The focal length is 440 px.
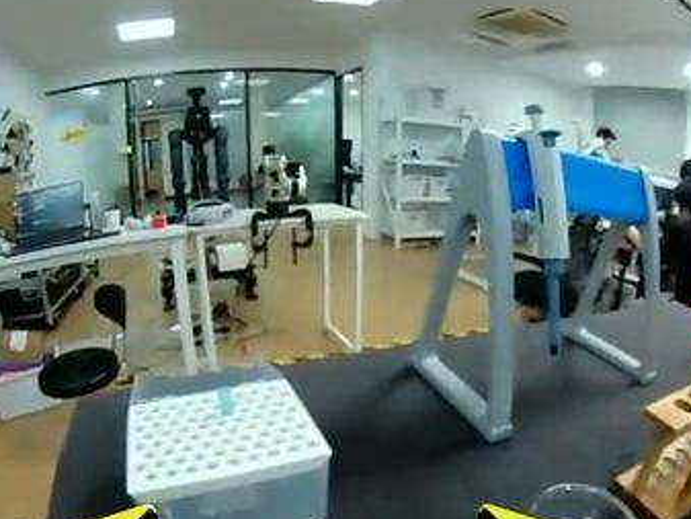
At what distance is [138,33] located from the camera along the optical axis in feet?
12.826

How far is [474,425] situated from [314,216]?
5.245 feet

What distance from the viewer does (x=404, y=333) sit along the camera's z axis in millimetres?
2523

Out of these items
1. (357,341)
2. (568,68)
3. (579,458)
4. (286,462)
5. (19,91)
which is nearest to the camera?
(286,462)

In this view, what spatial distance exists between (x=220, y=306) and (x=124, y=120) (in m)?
3.647

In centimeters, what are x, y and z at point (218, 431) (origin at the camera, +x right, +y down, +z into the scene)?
(-8.5, 11.3, 26.4)

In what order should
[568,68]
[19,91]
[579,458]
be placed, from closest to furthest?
1. [579,458]
2. [19,91]
3. [568,68]

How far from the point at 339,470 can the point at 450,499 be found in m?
0.093

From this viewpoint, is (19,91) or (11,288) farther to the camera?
(19,91)

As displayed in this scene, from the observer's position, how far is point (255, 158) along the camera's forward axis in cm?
564.1

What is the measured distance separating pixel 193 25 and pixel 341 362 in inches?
188.95

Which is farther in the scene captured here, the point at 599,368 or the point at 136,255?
the point at 136,255

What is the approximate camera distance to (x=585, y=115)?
537.1cm

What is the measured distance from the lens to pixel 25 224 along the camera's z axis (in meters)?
1.587

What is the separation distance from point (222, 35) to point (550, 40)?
11.999 ft

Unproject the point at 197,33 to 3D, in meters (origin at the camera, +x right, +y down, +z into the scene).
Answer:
(-1.607, -2.718, 4.389)

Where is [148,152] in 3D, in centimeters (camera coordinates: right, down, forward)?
(-248.4, -149.0, 515.4)

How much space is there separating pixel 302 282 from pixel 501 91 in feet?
11.937

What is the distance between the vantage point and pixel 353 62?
5.234 m

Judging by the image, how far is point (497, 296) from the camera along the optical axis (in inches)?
14.08

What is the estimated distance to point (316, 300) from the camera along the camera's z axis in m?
3.053

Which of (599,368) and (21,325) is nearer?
(599,368)

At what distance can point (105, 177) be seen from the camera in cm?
499.0
